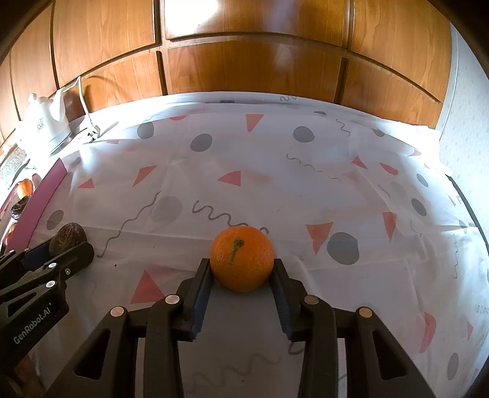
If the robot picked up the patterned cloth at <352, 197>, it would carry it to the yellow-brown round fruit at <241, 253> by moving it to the left in the frame.
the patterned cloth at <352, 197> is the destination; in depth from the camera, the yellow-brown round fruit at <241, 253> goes farther
